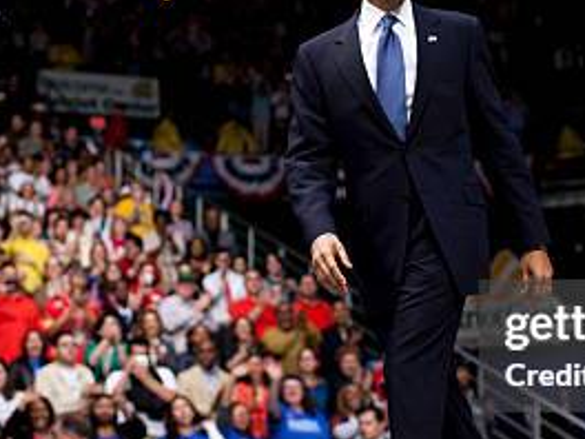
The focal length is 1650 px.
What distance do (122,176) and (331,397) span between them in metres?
5.62

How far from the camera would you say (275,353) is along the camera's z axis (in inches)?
507

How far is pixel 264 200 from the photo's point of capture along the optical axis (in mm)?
19965

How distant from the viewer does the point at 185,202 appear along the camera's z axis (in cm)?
1842

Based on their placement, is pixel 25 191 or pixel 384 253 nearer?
pixel 384 253

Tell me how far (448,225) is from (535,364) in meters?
10.5

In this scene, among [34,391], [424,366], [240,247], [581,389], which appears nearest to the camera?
[424,366]

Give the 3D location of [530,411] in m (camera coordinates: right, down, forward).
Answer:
(1.92, 1.55, 13.23)

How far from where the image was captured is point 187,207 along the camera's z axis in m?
18.4

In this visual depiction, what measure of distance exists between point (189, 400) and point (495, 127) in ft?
22.6

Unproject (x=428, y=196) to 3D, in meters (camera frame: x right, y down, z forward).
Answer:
(0.33, -0.06, 3.96)

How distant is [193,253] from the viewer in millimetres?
14778

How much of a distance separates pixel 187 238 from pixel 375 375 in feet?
12.0

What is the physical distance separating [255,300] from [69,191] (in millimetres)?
2145

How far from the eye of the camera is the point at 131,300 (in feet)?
43.3

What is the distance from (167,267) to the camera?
14.8 meters

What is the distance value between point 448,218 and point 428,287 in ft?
0.57

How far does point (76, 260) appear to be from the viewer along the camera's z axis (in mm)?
12973

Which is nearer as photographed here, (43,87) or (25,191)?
(25,191)

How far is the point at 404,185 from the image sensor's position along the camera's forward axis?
3.98m

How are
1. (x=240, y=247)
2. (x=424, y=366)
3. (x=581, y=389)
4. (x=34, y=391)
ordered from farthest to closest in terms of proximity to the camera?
(x=240, y=247) → (x=581, y=389) → (x=34, y=391) → (x=424, y=366)

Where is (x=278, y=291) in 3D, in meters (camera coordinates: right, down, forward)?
(-0.13, 0.66, 15.04)

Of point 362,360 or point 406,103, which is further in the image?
point 362,360
